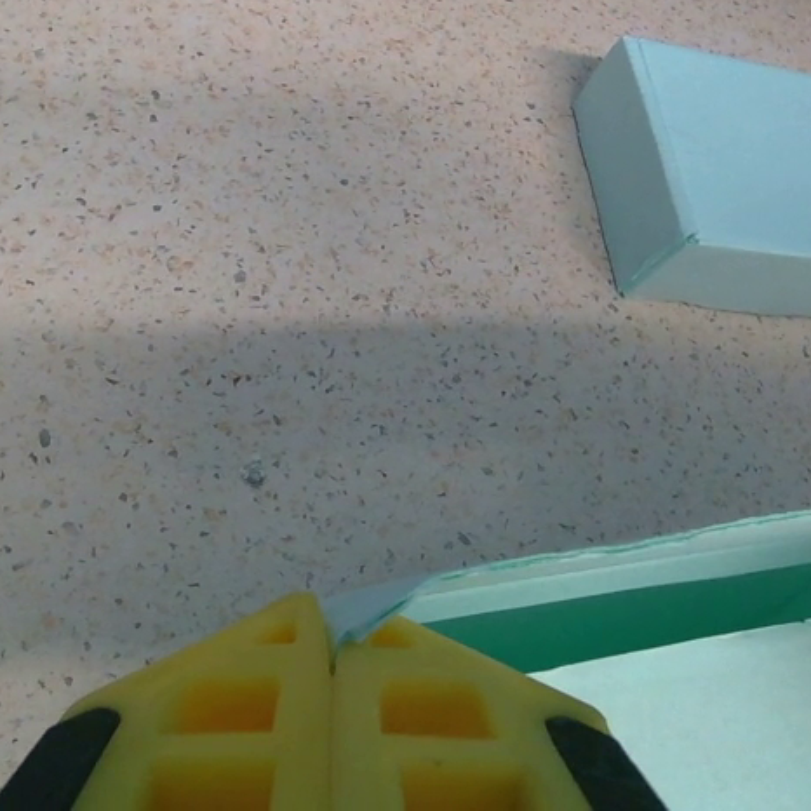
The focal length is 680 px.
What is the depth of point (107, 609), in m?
0.19
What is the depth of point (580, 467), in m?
0.25
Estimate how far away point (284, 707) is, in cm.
6.5
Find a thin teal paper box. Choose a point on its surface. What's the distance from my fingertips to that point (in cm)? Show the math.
Where the fingertips would meet: pixel (332, 641), depth ≈ 9.3 cm
Thin teal paper box: pixel (735, 167), depth ≈ 26.8 cm
Ahead = object depth - fingertip depth = 26.8 - 9.3 = 17.5 cm
Right of the fingertips ≈ 16.3 cm
Down from the fingertips ≈ -12.4 cm
Straight-line distance = √(ahead² + right² + down²) = √(17.5² + 16.3² + (-12.4)²) = 26.9 cm
